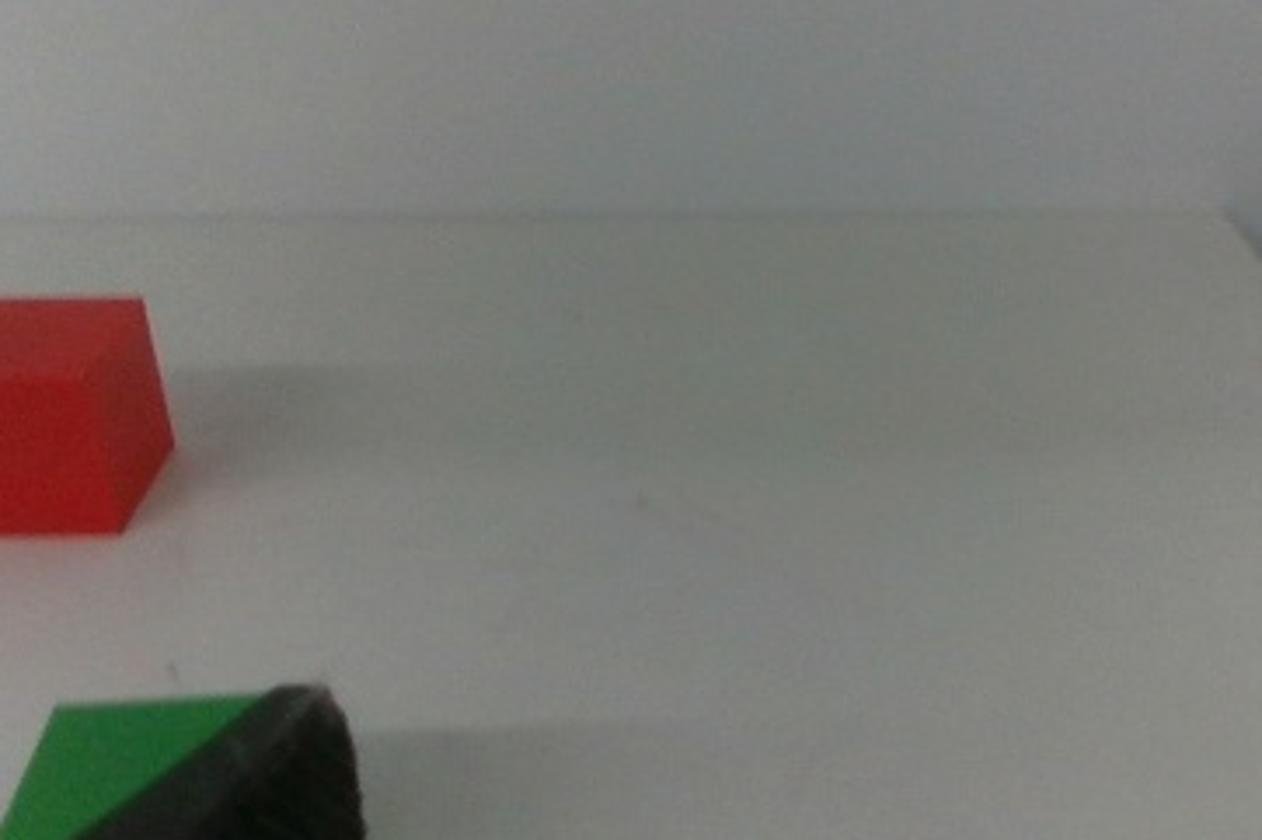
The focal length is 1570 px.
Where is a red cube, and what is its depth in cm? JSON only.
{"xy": [29, 388], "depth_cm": 42.7}
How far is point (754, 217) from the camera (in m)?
0.653
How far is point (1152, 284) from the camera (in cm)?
60.5
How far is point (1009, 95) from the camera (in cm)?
63.9
